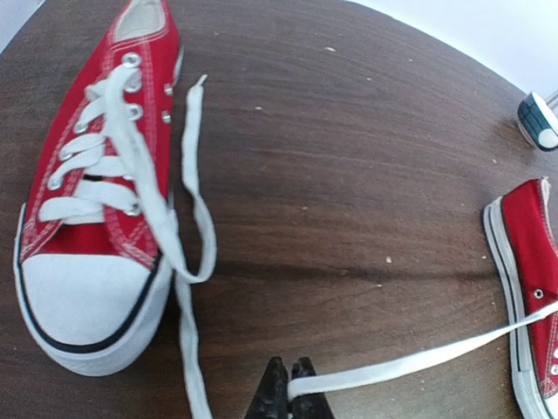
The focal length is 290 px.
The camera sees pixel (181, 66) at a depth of 8.5 in.
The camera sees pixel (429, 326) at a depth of 7.5 in.
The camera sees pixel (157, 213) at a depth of 4.6 in.
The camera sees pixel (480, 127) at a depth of 13.3 in.
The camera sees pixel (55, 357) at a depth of 3.5 in.
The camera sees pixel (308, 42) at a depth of 11.1 in.
